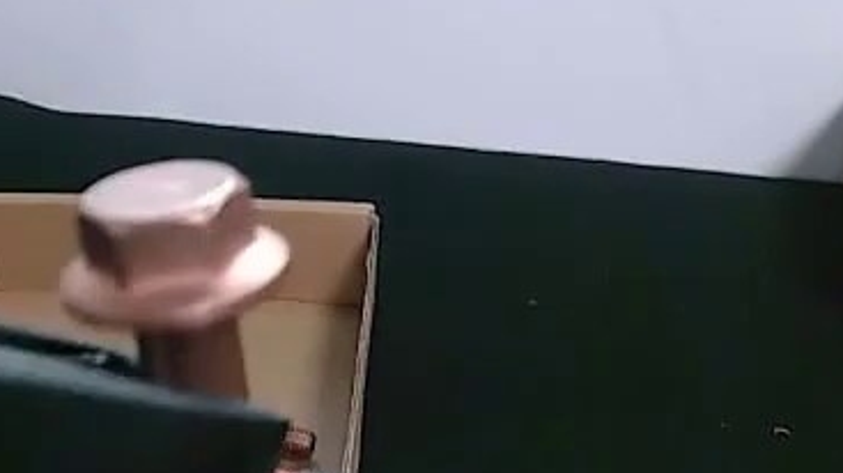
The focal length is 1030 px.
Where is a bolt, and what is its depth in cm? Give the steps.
Position in the image: (175, 260)
Endpoints: (78, 237), (262, 294)
Span in pixels = sqrt((262 - 78)^2 + (294 - 237)^2) = 193 px
Real span: about 1.6 cm
Distance from the camera = focal length * real span / span in pixels = 1030 * 1.6 / 193 = 8.5 cm
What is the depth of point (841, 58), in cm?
42.0
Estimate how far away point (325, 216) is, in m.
0.36
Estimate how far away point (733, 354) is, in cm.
36.5
